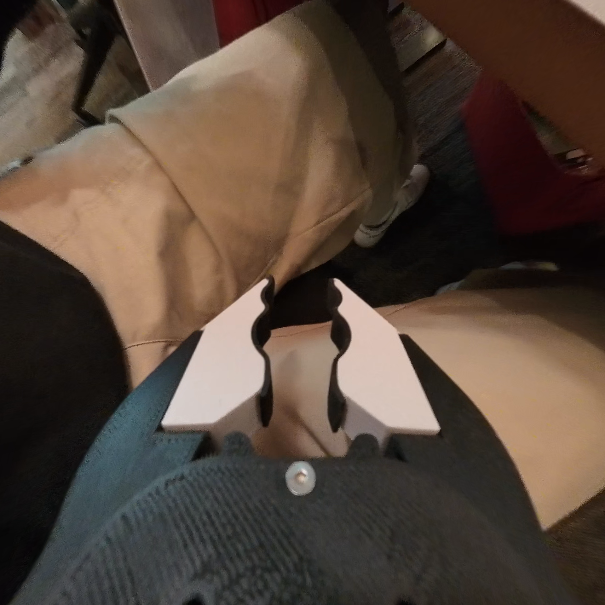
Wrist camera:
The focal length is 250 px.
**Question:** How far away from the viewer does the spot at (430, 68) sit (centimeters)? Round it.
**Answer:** 80

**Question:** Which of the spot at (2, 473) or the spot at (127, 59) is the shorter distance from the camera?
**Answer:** spot at (2, 473)

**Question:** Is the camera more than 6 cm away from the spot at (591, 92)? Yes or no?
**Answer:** Yes.

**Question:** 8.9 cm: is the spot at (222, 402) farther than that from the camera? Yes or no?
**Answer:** No.

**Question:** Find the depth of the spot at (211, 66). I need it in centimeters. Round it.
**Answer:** 18

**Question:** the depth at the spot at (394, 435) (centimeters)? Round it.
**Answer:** 6

